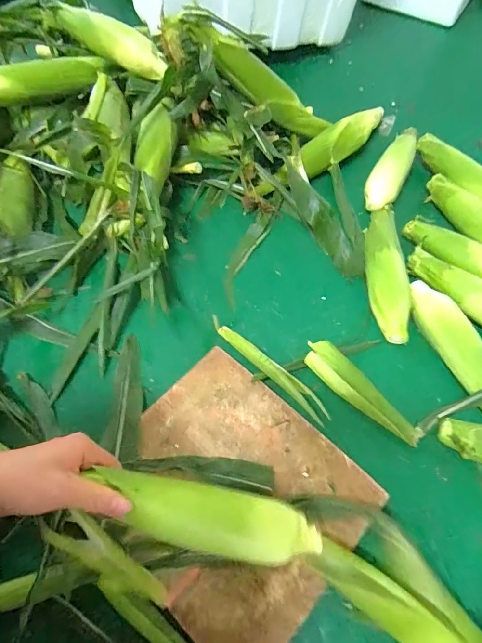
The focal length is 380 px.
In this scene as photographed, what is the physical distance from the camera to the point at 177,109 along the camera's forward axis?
626 mm

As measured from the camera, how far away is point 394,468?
483 millimetres

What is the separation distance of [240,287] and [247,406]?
7.86 inches

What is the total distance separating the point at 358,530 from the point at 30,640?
0.37 meters

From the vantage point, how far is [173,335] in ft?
1.89

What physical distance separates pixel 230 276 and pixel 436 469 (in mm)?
401

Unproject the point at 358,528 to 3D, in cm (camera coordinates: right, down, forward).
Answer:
(13.7, 24.1, 43.4)

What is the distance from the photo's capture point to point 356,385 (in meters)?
0.50

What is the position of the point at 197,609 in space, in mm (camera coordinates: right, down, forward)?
(-47, 310, 405)

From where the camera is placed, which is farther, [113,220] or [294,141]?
[294,141]

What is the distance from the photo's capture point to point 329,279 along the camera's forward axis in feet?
1.98

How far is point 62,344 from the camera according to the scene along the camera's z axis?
56.9 centimetres

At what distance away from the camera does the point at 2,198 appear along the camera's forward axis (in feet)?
2.01

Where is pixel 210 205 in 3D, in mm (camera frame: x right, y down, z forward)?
(-53, -205, 685)

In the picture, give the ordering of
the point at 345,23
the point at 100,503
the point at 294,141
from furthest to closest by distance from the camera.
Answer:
the point at 345,23 > the point at 294,141 > the point at 100,503

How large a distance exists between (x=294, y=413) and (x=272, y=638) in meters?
0.24

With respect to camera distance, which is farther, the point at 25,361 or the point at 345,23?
the point at 345,23

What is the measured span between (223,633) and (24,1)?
968 millimetres

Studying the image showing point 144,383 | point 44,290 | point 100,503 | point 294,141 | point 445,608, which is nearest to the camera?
point 100,503

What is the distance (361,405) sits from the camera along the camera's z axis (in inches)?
19.70

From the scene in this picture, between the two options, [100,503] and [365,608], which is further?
[365,608]

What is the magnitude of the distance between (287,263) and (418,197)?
0.920ft

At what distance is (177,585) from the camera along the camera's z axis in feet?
1.36
